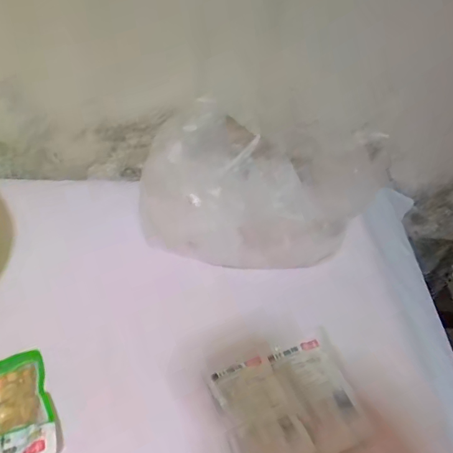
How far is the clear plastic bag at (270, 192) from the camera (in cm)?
58.2
